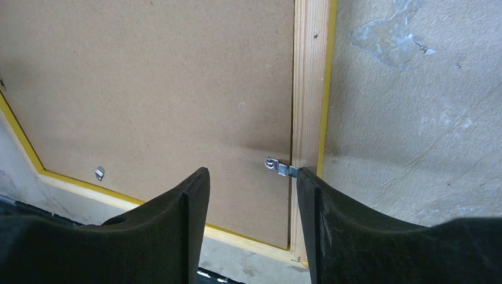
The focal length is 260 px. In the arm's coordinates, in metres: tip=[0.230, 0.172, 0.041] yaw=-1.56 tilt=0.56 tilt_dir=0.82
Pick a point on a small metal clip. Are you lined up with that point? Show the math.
Small metal clip: at (285, 170)
Where the gripper would land: (264, 157)
Error right in the picture ≈ 0.014 m
Error up in the picture ≈ -0.004 m
Picture right, in the arm's axes = (cos(yaw), sin(yaw)) = (cos(-1.56), sin(-1.56)) = (0.011, -1.000)
Picture up, in the arm's axes = (-sin(yaw), cos(yaw)) = (1.000, 0.011)
Move = error right * picture right + error up * picture up = 0.014 * (0.011, -1.000) + (-0.004) * (1.000, 0.011) = (-0.004, -0.014) m
Target = tip + move = (0.230, 0.172) + (-0.004, -0.014) = (0.226, 0.158) m
Length of the move = sqrt((-0.004)^2 + (-0.014)^2) = 0.015 m
Lined up (within 0.02 m)? 0.015 < 0.02, so yes
